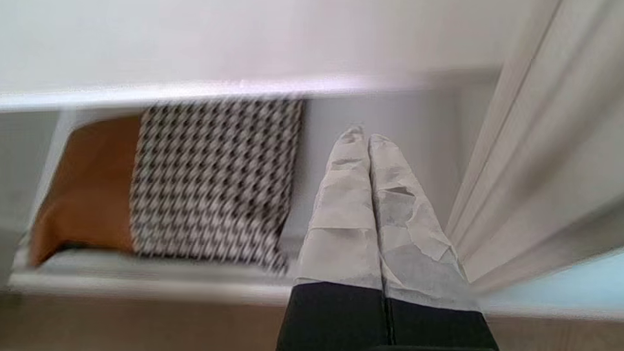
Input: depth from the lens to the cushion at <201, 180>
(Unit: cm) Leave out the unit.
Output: 58.4
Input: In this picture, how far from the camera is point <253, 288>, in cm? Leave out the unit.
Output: 67.1
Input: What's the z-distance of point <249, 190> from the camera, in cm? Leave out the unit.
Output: 57.0
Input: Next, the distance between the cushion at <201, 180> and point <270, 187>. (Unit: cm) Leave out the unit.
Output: 9.6
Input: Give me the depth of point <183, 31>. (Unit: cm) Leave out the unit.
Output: 25.1
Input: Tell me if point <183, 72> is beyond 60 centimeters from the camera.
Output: No
